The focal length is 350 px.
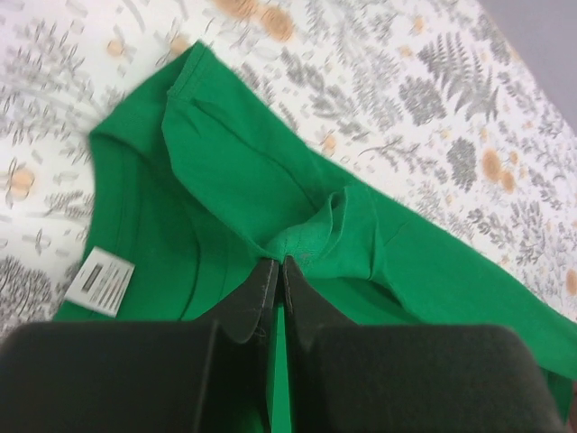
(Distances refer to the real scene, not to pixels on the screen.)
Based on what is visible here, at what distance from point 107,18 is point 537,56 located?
1.855 ft

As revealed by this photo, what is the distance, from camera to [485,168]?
0.426m

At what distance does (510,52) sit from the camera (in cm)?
47.5

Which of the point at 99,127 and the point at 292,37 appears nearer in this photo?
the point at 99,127

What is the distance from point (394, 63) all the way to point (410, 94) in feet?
0.115

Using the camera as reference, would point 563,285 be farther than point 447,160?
Yes

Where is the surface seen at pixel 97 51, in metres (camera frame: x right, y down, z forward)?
(-0.113, -0.103, 0.215)

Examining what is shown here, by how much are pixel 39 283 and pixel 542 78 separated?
660mm

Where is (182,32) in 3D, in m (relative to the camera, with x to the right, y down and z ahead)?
(-0.069, -0.130, 0.243)

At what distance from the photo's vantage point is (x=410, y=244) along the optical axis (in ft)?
1.078

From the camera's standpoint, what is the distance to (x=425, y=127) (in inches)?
14.67

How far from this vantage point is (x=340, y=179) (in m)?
0.287

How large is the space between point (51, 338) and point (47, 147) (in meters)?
0.207

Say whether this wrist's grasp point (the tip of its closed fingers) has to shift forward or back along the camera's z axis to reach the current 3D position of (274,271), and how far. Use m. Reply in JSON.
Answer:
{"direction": "back", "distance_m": 0.029}

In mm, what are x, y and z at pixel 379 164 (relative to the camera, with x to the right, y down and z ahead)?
(92, -52, 333)

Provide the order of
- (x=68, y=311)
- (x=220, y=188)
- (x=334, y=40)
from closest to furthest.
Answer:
(x=68, y=311) → (x=220, y=188) → (x=334, y=40)

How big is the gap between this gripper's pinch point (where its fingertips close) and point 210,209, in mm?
87

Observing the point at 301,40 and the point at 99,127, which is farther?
the point at 301,40

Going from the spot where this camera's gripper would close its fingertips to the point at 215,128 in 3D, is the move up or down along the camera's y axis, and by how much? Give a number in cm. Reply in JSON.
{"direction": "up", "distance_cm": 7.9}

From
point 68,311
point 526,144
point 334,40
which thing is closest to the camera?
point 68,311

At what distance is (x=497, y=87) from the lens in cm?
45.1

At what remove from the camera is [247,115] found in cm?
24.7

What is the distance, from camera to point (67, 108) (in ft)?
0.673

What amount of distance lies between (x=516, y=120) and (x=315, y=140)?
34.4cm

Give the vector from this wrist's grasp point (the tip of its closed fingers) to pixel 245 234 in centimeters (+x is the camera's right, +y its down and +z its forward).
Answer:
(-2.2, -0.9, 7.8)

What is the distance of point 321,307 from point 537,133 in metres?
0.567

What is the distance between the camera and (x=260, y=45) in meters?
0.274
